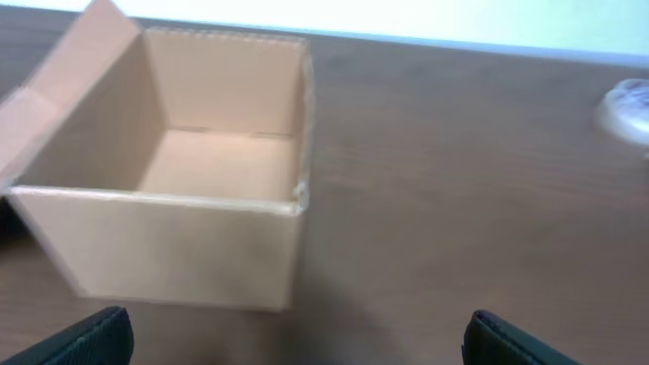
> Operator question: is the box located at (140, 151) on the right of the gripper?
Nope
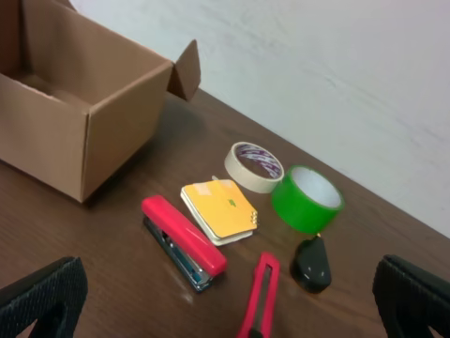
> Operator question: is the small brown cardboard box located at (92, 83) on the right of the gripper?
Nope
